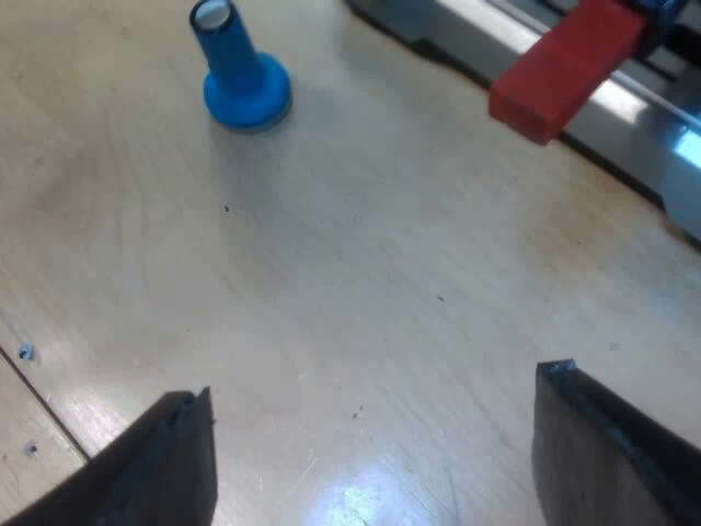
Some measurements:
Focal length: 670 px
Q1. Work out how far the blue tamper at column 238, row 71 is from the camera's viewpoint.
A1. 35.9 cm

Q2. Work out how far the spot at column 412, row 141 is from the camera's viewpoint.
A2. 37.6 cm

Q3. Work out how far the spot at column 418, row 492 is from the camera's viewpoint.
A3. 30.6 cm

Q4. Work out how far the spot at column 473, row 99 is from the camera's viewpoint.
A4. 38.1 cm

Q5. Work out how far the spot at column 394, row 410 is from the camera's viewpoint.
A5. 32.1 cm

